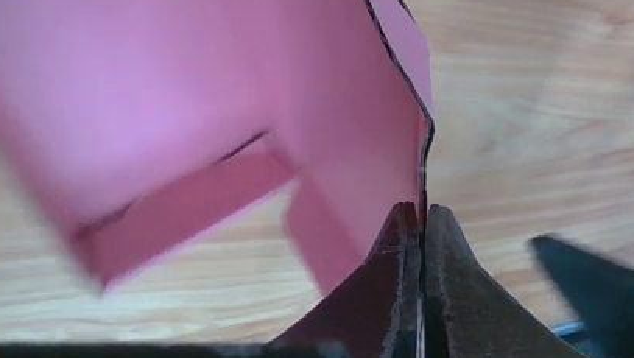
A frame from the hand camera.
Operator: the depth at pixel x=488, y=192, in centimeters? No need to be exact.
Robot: 36 cm.
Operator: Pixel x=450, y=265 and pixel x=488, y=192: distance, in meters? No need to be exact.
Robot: 0.27 m.
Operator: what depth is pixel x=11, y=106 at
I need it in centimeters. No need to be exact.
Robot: 22 cm.
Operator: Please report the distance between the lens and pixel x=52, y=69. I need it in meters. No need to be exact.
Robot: 0.21 m.
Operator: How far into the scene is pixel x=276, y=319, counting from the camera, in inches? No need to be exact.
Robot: 14 in.
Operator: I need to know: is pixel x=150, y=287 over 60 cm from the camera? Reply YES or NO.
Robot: NO.
